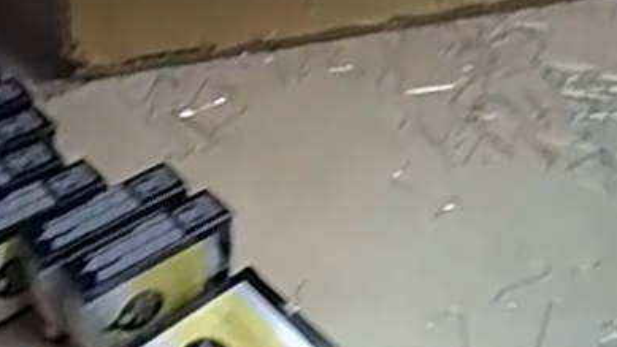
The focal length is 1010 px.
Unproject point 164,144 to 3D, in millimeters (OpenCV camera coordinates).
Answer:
(-73, -15, 512)

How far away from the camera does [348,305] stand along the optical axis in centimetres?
45.0

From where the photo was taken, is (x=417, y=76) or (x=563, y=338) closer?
(x=563, y=338)

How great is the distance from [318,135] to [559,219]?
125mm

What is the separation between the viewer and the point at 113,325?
0.400 m

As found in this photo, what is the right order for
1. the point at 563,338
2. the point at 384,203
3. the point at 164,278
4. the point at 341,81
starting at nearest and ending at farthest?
the point at 164,278 < the point at 563,338 < the point at 384,203 < the point at 341,81

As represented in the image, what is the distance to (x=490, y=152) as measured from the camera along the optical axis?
526 mm

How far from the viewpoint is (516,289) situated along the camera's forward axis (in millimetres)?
465

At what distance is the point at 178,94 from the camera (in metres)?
0.535

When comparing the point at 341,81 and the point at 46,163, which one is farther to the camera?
the point at 341,81

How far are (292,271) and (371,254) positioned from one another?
0.042 m

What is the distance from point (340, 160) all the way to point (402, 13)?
0.121 m

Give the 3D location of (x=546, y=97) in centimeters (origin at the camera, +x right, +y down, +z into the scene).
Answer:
(12.7, -4.1, 55.5)

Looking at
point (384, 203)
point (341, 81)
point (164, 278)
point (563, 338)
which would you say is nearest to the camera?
point (164, 278)

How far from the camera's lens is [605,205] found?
1.664 ft

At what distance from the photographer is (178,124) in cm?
52.5

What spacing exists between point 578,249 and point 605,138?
0.079 metres

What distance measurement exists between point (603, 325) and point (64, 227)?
0.240 meters

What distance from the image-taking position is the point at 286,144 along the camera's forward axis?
0.515m

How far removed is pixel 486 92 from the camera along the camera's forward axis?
55.4 centimetres

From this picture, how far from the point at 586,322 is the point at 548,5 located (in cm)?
21.8

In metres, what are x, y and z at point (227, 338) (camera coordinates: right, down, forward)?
(-0.033, 0.067, 0.410)
